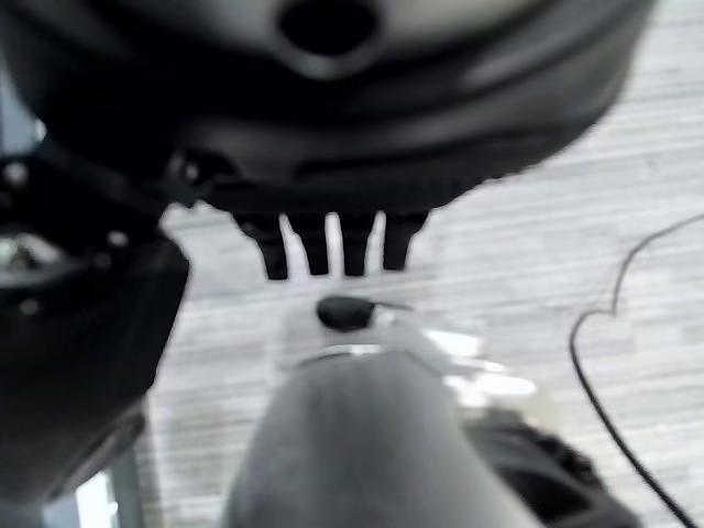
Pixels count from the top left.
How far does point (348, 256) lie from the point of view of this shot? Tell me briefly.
Somewhere near 17.1 cm.

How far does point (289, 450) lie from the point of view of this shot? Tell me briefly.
Somewhere near 10.9 cm.

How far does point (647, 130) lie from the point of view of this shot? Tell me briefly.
Somewhere near 60.5 cm.

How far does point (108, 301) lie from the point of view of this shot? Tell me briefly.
Somewhere near 7.5 cm.

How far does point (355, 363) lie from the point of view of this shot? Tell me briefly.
Somewhere near 15.2 cm.

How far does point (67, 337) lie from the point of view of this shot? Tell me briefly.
Somewhere near 7.1 cm.

